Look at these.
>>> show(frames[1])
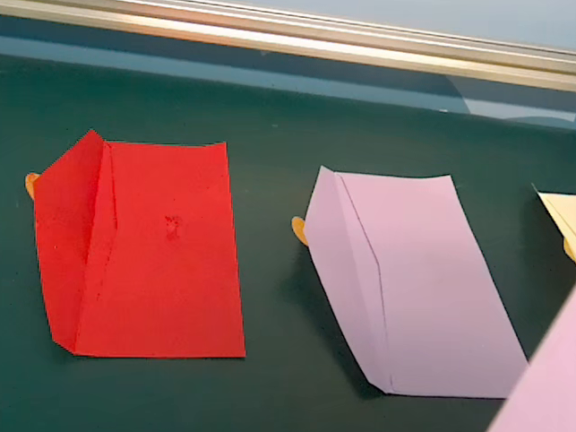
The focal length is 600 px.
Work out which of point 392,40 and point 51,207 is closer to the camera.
point 51,207
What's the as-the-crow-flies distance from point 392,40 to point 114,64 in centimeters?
27.8 cm
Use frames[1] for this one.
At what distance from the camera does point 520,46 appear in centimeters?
59.9 cm
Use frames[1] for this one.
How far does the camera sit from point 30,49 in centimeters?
58.6 cm
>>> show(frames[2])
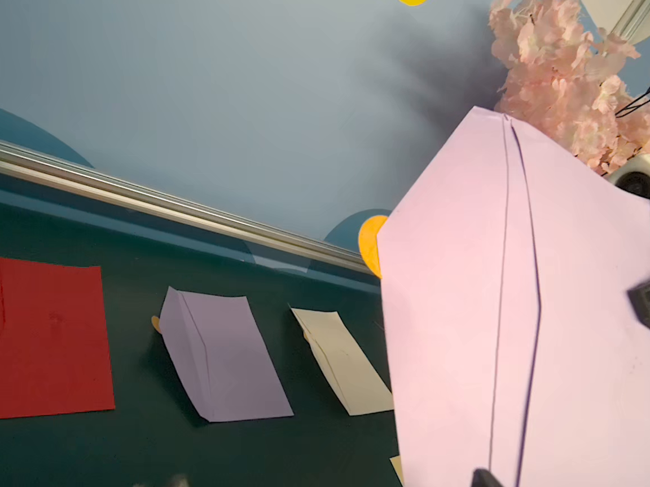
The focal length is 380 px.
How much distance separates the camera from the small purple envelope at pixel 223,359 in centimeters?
46.4 cm
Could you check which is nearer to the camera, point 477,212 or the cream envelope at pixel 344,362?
point 477,212
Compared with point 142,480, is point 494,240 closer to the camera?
yes
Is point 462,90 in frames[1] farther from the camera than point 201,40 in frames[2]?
yes
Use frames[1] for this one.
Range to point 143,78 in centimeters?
58.4 cm
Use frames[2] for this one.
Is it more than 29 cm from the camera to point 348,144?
yes
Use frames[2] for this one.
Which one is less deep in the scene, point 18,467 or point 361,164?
point 18,467
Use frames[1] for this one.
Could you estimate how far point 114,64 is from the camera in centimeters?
59.9 cm
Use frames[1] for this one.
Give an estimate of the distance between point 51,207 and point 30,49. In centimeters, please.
25.5 cm
